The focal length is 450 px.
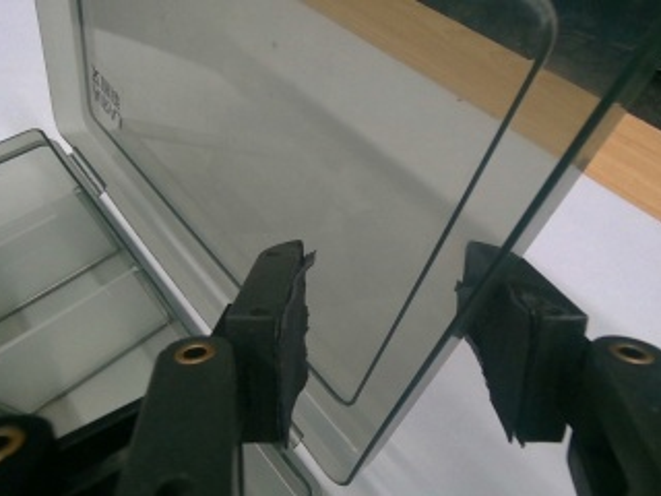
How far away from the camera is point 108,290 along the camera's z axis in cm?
15.6

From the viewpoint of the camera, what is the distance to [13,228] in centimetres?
17.2

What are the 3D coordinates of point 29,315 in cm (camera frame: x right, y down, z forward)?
(-12.8, 2.9, 19.5)

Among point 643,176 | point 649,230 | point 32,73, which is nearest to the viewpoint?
point 649,230

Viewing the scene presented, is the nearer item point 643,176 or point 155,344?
point 155,344

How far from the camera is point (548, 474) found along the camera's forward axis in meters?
0.157

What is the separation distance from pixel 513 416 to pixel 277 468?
0.072 metres

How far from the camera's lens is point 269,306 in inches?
2.95

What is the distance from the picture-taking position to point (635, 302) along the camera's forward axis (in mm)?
196

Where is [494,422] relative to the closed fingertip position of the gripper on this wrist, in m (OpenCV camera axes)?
(0.050, 0.060, 0.056)

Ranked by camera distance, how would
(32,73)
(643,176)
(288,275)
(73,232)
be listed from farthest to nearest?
(32,73)
(643,176)
(73,232)
(288,275)

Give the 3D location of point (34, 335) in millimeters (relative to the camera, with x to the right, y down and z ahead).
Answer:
(-95, 28, 146)

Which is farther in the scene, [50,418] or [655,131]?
[655,131]

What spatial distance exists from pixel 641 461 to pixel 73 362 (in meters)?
0.176

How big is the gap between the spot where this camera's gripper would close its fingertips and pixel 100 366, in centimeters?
13.0

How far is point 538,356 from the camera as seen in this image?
0.071 meters

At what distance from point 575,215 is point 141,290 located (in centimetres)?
20.5

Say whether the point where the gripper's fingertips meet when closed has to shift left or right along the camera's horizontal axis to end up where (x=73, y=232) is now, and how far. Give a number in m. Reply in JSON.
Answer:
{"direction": "left", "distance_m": 0.120}

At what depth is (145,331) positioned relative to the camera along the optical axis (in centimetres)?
18.5

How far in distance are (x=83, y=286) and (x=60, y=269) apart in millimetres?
12

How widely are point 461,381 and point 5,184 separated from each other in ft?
0.707

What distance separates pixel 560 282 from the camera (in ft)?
0.663

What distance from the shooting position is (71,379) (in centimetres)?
17.2

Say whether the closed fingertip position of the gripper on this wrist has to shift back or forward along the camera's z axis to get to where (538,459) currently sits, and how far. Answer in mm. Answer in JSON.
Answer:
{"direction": "forward", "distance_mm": 49}

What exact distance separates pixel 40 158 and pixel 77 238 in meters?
0.045

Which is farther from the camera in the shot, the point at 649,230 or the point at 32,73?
the point at 32,73

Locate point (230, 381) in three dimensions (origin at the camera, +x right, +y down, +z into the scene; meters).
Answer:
(-0.014, 0.018, 0.061)
